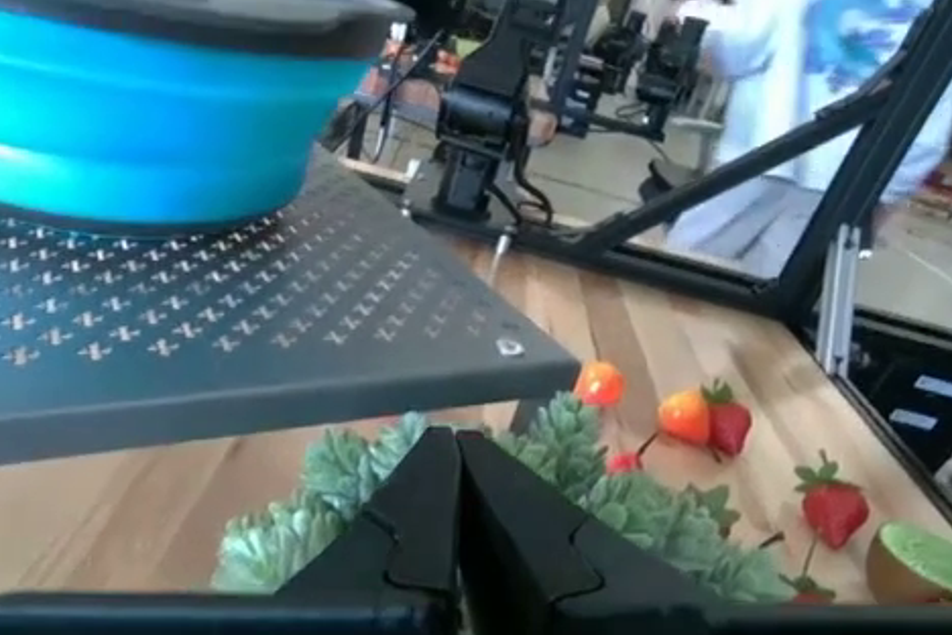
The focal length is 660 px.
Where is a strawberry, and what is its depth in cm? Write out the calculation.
Location: (837, 509)
Edges: (804, 518), (851, 483)
Span in the image = √((851 − 804)² + (518 − 483)²) = 59 px
Physical span ≈ 3.4 cm
Depth = focal length × physical span ÷ span in the image = 660 × 3.4 ÷ 59 = 38.0 cm
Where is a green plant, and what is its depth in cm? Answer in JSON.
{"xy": [668, 522], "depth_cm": 15.1}
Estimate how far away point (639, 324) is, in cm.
63.0
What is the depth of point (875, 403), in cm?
74.0
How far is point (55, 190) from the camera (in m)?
0.192
